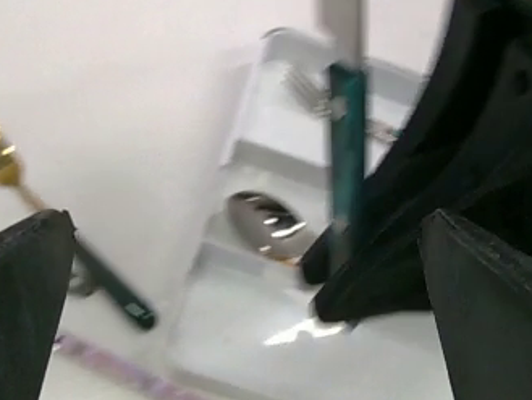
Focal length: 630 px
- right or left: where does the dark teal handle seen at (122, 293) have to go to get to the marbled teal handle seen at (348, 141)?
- Right
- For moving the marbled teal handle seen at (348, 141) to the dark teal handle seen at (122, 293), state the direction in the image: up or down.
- Down
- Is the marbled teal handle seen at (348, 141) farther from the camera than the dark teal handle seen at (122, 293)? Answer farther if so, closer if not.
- Closer
